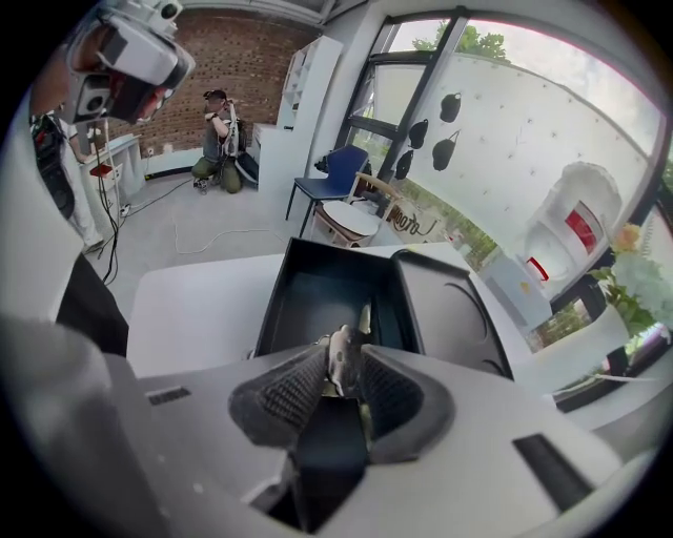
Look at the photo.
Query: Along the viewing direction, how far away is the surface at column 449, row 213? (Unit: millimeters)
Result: 1056 millimeters.
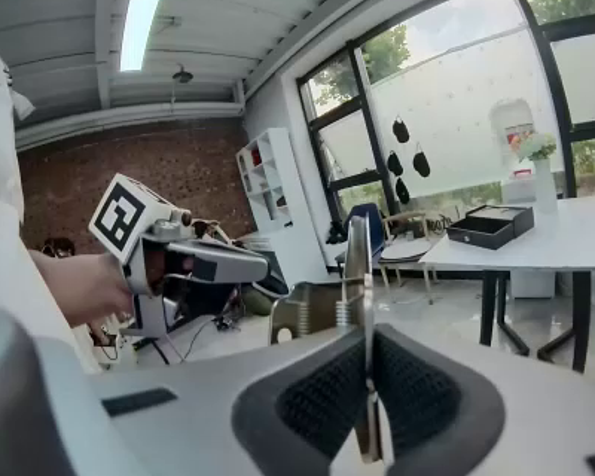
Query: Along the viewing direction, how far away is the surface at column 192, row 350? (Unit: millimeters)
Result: 2175 millimeters.
